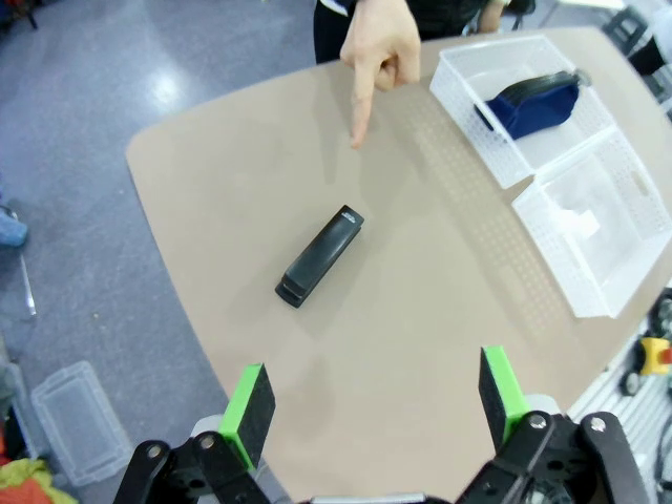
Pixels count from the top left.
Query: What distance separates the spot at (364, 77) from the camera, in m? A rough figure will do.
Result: 0.35 metres.
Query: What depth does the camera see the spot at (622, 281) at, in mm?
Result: 461 millimetres.
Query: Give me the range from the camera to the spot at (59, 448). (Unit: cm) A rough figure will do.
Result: 100 centimetres.
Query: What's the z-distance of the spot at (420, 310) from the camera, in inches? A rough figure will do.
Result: 17 inches.
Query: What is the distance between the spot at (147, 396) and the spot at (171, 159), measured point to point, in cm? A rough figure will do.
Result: 102 centimetres.
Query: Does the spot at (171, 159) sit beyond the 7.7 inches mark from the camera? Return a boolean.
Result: True
